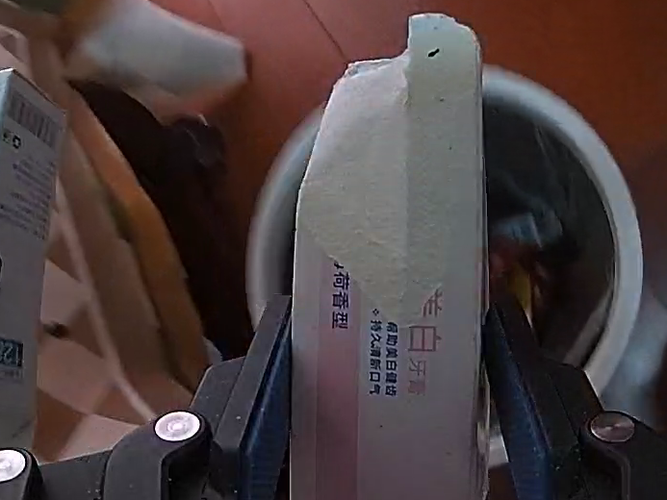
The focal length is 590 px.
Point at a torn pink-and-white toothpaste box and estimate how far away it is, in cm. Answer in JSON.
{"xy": [398, 327], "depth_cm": 10.3}
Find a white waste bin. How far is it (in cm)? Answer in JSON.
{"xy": [620, 240], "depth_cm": 31.0}
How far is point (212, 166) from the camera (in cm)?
76.7
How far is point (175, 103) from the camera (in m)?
0.750
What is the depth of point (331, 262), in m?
0.108
